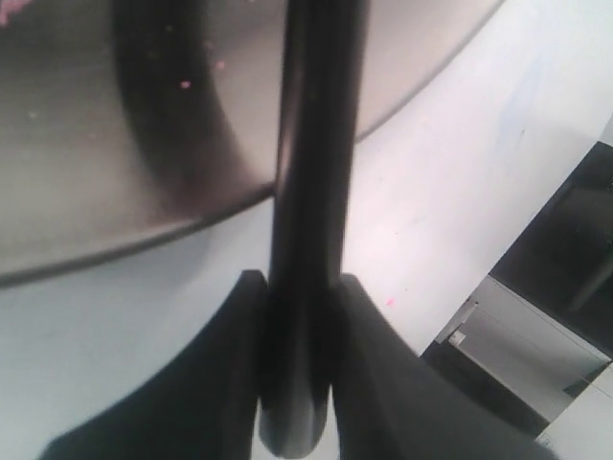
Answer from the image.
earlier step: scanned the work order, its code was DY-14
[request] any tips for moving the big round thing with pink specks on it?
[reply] keep it level, go slowly
[request] From the camera, how far is the plate at pixel x=87, y=154 in mm? Reply in plain English.
[reply] Looks like 72 mm.
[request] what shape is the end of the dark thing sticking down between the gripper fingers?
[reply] rounded
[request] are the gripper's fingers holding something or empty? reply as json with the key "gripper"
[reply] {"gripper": "holding something"}
[request] how far between the plate at pixel x=87, y=154 and the spot at pixel x=316, y=144
Report lengths in mm. Reply in plain English.
[reply] Straight line: 39 mm.
[request] Need depth of the spot at pixel x=316, y=144 from the camera. Report lengths in mm. Reply in plain English.
[reply] 89 mm, roughly.
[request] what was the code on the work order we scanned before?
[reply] DY-14
